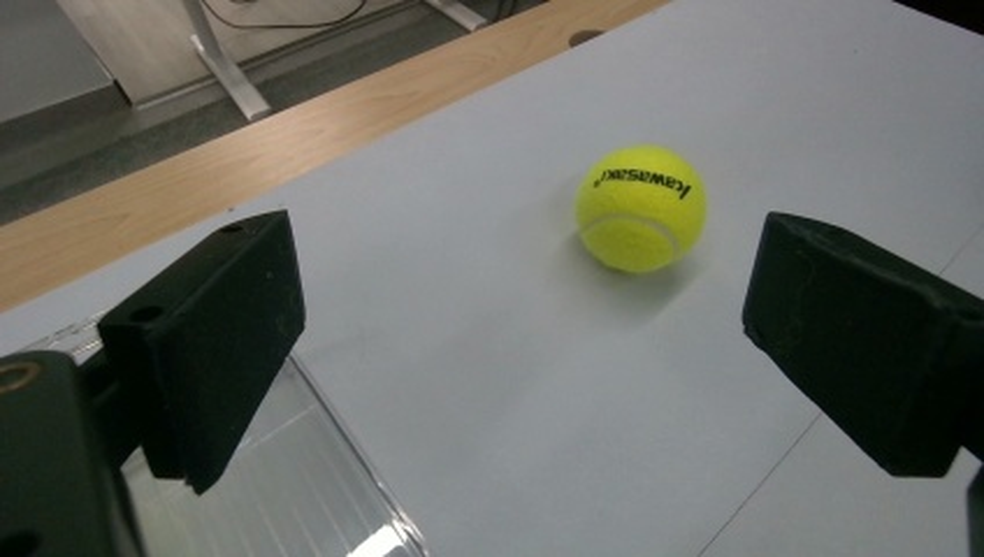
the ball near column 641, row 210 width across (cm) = 6.3
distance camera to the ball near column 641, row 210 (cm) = 23.7
